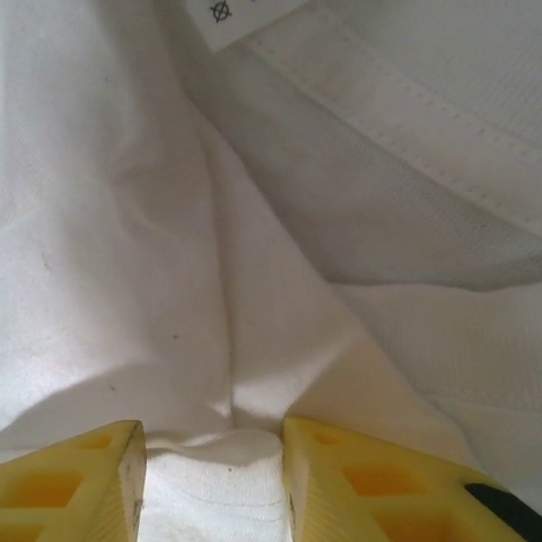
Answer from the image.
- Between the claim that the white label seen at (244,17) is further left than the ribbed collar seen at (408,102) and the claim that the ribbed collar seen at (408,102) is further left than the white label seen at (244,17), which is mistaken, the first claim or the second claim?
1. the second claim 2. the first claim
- 1.
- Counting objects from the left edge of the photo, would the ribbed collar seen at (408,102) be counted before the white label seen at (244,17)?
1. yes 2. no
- 2.
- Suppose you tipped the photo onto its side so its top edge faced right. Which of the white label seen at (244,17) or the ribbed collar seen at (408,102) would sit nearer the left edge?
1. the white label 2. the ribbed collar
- 2.
